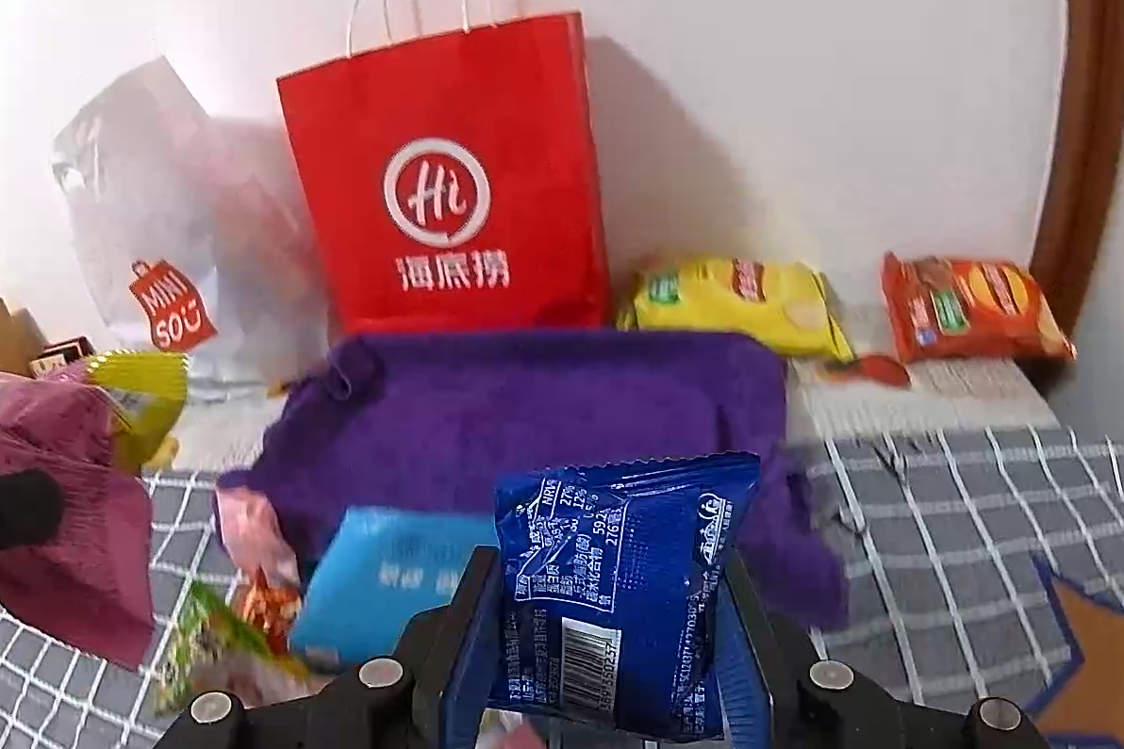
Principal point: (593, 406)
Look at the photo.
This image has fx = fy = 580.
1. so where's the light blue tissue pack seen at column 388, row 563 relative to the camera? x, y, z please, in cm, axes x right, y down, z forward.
-9.8, 6.6, 24.3
